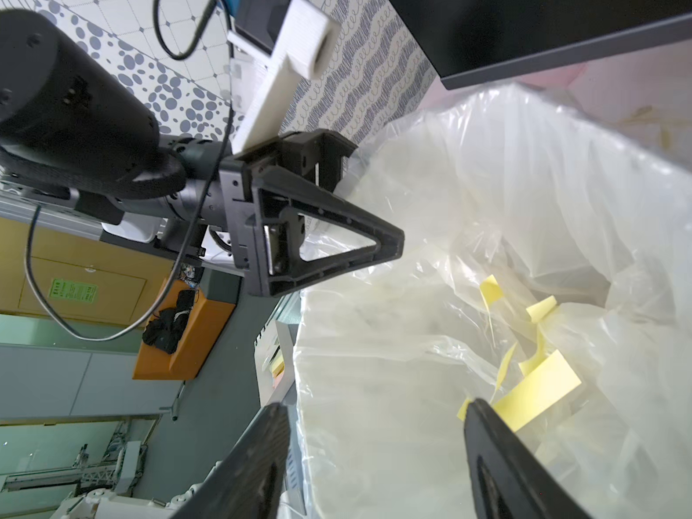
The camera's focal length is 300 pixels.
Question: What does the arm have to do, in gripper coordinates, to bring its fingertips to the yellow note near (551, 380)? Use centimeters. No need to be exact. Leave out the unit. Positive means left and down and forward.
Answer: -11, 6, 6

